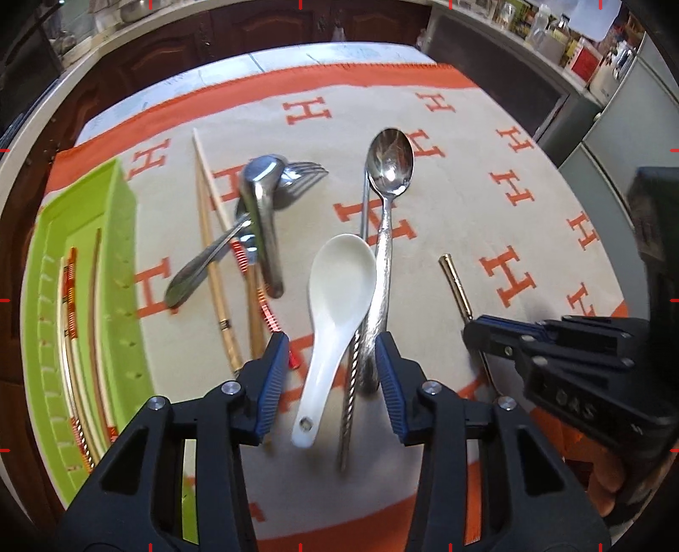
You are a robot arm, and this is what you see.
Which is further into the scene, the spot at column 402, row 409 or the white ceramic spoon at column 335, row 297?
the white ceramic spoon at column 335, row 297

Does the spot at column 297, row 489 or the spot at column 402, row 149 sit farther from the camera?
the spot at column 402, row 149

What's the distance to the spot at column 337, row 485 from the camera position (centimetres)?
11 centimetres

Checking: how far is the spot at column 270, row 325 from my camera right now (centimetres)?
15 centimetres

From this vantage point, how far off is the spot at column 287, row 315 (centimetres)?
16 centimetres

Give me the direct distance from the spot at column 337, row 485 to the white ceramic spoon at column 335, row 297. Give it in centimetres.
12 centimetres

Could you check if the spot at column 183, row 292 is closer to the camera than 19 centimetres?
yes

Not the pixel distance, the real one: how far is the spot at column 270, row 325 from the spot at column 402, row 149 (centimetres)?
17 centimetres

